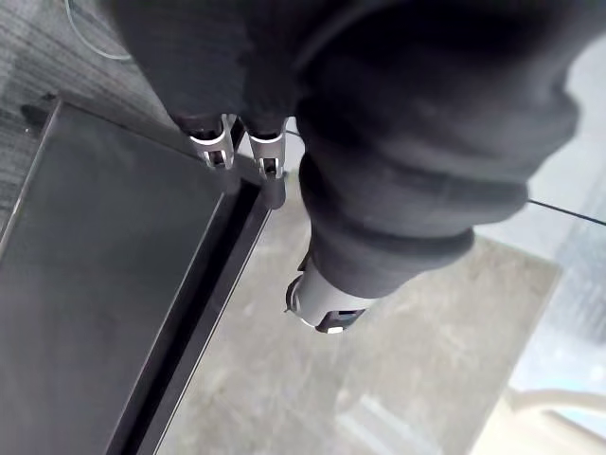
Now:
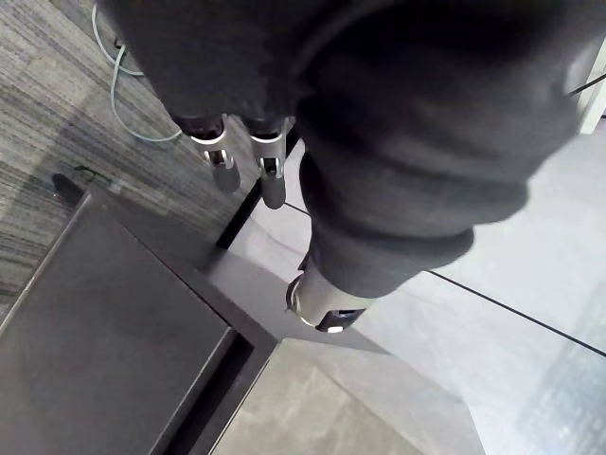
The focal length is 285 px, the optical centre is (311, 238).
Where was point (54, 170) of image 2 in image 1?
[21, 100]
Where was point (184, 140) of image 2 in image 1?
hidden
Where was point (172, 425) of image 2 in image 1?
[189, 274]
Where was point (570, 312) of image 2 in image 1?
[585, 188]
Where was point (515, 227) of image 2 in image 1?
hidden
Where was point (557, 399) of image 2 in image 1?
[572, 274]
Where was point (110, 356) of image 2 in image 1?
[112, 237]
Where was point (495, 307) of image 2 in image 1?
hidden
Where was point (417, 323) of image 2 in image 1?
hidden
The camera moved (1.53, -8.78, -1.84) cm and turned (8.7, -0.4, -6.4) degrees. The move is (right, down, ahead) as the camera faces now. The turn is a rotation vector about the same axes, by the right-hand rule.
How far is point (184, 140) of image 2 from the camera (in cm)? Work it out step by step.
In image 1: hidden, so can't triangulate
Depth: about 69.9 cm
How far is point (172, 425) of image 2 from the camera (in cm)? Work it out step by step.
In image 1: (189, 274)
Lens distortion: small
Without the rotation = (189, 274) rotated by (-8.7, 0.4, 6.4) degrees = (182, 305)
Parallax in y = 305 - 425 = -120 px
Pixels from centre = 305 - 238 = 67 px
Depth = (focal length * move down - pixels from centre * move ahead) / parallax = (285 * (-8.78) - 67 * (-1.84)) / (-120) = (-2502.3 - (-123.28)) / (-120) = -2379.02 / (-120) = 19.8 cm
